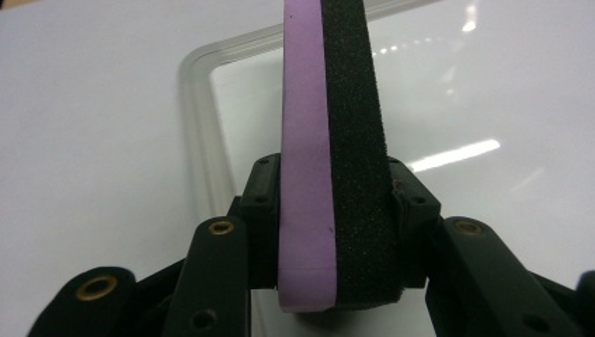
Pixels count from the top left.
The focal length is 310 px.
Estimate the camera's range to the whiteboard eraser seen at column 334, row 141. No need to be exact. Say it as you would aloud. Three inches.
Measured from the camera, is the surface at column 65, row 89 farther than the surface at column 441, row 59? Yes.
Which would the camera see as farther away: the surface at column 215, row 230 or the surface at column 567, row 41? The surface at column 567, row 41.
